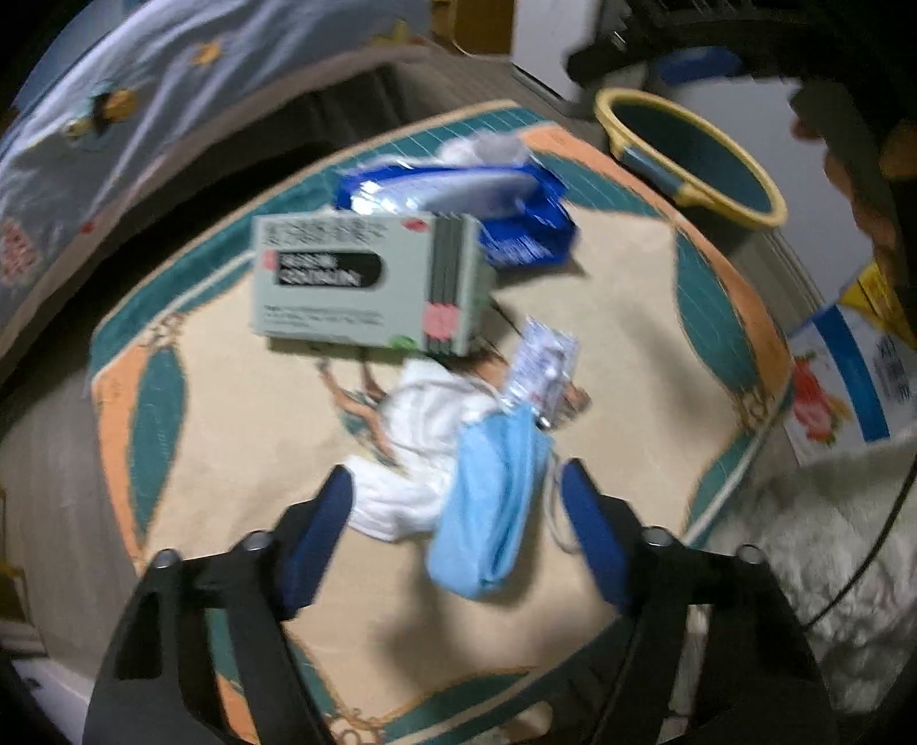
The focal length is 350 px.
In this picture, the round bin @ (673, 148) is positioned, with respect to the blue plastic packet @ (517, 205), to the right.
Relative to the round bin @ (673, 148), the blue face mask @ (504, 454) is on the left in the image.
With the round bin @ (673, 148) as reference, camera depth of the blue face mask: closer.
toward the blue face mask, the camera-relative depth direction for the blue plastic packet: closer
